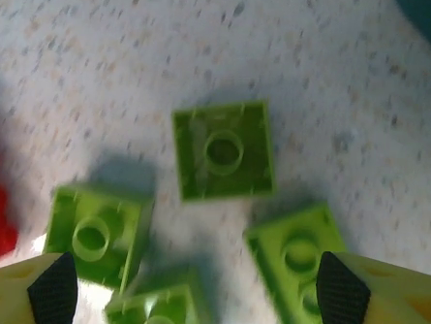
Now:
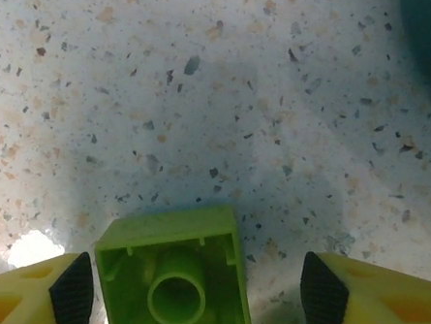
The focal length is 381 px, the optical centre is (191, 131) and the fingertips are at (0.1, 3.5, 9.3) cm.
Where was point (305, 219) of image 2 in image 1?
[318, 121]
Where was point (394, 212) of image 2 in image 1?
[385, 118]
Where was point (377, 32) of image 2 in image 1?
out of view
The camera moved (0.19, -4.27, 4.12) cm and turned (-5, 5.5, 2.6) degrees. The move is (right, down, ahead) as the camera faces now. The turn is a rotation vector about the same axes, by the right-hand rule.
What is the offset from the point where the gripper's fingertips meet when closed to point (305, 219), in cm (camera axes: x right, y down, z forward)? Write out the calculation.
In image 1: (318, 121)
Lens distortion: small
Without the rotation = (318, 121) rotated by (5, -5.5, -2.6) degrees = (278, 83)
Disparity in y = 83 − 219 = -136 px
Pixels from centre = 83 − 131 = -48 px
Depth = (focal length × move down − pixels from centre × move ahead) ÷ disparity = (381 × (-4.27) − (-48) × 4.12) ÷ (-136) = (-1626.87 − (-197.76)) ÷ (-136) = -1429.11 ÷ (-136) = 10.5 cm
Right of the camera = (x − centre x) × depth ÷ focal length = (305 − 191) × 10.5 ÷ 381 = 3.1 cm
Down from the camera = (y − centre y) × depth ÷ focal length = (219 − 131) × 10.5 ÷ 381 = 2.4 cm
Offset = (right, down, depth) − fingertips = (3.1, 2.4, 10.5) − (0.1, 3.5, 9.3) = (3.0, -1.1, 1.2) cm
Between the fingers? no
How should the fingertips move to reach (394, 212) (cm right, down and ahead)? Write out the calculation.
In image 1: (385, 118)
Lens distortion: small
Without the rotation = (385, 118) rotated by (5, -5.5, -2.6) degrees = (341, 78)
Disparity in y = 78 − 212 = -134 px
Pixels from centre = 78 − 131 = -53 px
Depth = (focal length × move down − pixels from centre × move ahead) ÷ disparity = (381 × (-4.27) − (-53) × 4.12) ÷ (-134) = (-1626.87 − (-218.36)) ÷ (-134) = -1408.51 ÷ (-134) = 10.5 cm
Right of the camera = (x − centre x) × depth ÷ focal length = (394 − 191) × 10.5 ÷ 381 = 5.6 cm
Down from the camera = (y − centre y) × depth ÷ focal length = (212 − 131) × 10.5 ÷ 381 = 2.2 cm
Offset = (right, down, depth) − fingertips = (5.6, 2.2, 10.5) − (0.1, 3.5, 9.3) = (5.5, -1.3, 1.2) cm
Between the fingers? no
